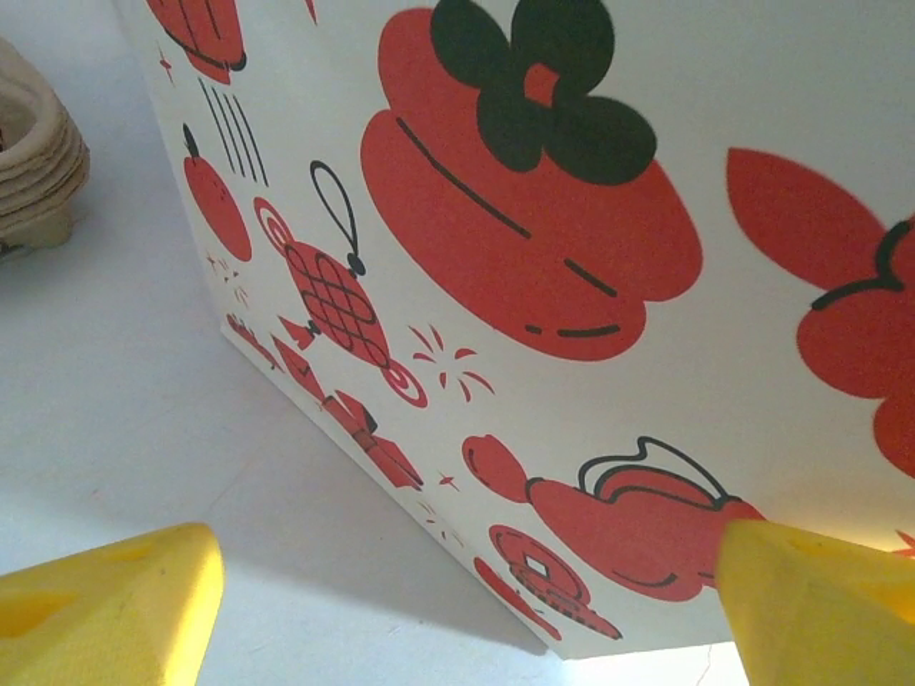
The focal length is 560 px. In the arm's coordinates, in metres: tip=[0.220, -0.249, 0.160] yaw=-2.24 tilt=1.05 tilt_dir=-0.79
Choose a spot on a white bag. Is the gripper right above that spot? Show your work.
White bag: pixel (572, 215)
Spot straight below the gripper: (393, 644)
Gap right in the picture ≈ 0.008 m
Gap up in the picture ≈ 0.040 m
Picture right, in the arm's axes = (cos(yaw), sin(yaw)) = (cos(-2.24), sin(-2.24)) = (-0.620, -0.784)
Picture up, in the arm's axes = (-sin(yaw), cos(yaw)) = (0.784, -0.620)
Move = gap right × picture right + gap up × picture up = 0.008 × (-0.620, -0.784) + 0.040 × (0.784, -0.620) = (0.026, -0.031) m
Target = tip + move = (0.220, -0.249) + (0.026, -0.031) = (0.246, -0.280) m
Distance to move = √(0.026² + (-0.031)²) = 0.040 m
Lined up (within 0.02 m)? 0.040 ≥ 0.02, so no
